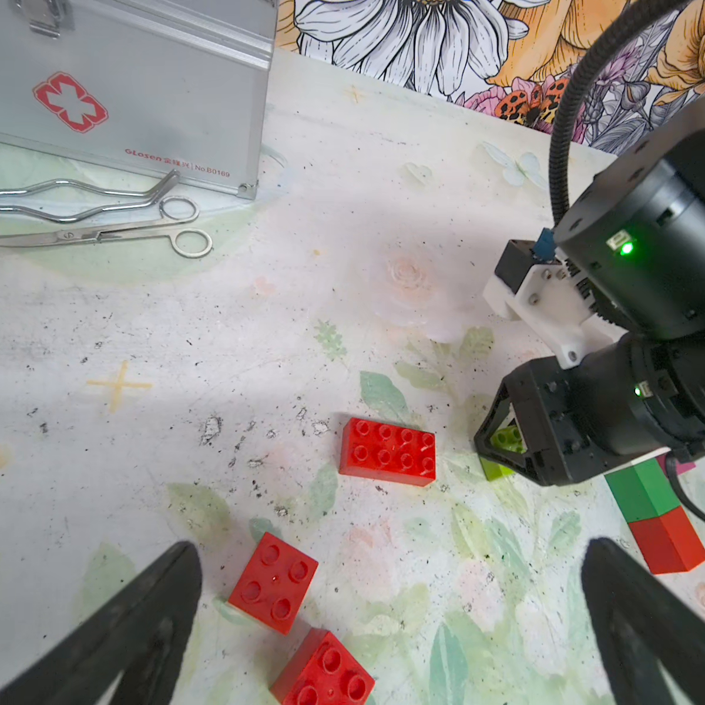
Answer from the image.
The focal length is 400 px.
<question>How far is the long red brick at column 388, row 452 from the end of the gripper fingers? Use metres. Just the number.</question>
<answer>0.168</answer>
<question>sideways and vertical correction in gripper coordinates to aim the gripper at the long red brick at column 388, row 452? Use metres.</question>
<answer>0.006 to the left, 0.092 down</answer>
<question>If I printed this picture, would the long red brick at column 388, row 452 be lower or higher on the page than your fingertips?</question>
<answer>higher</answer>
